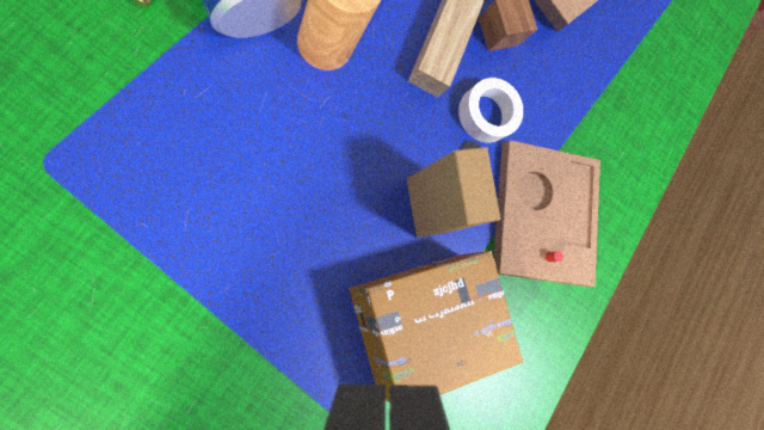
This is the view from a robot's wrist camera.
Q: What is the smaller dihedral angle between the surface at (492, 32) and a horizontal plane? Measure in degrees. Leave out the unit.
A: 90
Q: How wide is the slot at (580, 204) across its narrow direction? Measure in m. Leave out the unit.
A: 0.02
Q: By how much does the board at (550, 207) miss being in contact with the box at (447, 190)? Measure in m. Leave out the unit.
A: 0.04
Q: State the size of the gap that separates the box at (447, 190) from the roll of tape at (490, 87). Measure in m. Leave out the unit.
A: 0.05
